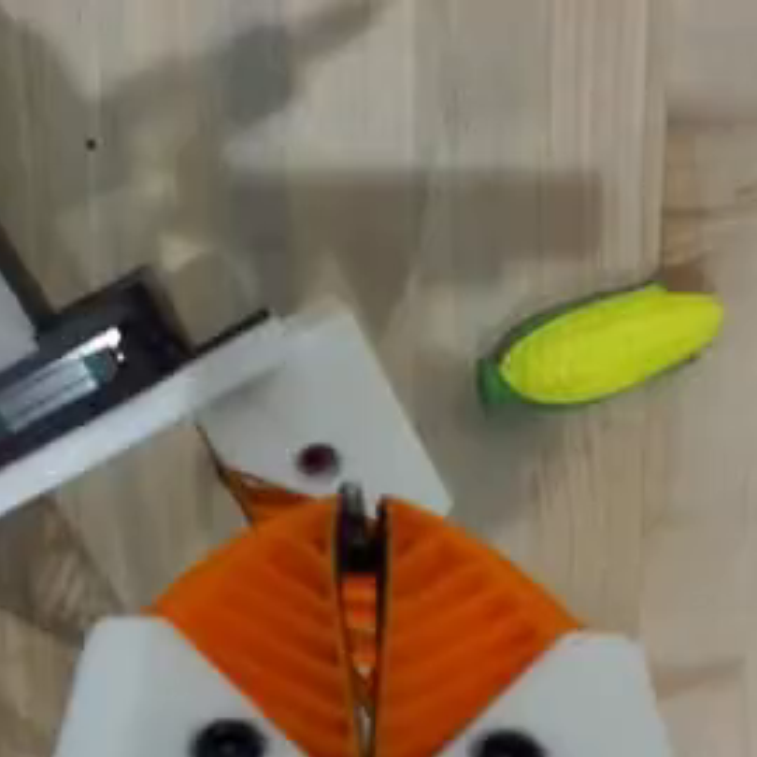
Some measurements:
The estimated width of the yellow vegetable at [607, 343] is 3.6 cm.
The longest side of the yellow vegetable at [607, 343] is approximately 9.2 cm.
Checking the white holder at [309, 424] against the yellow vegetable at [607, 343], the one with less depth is the white holder.
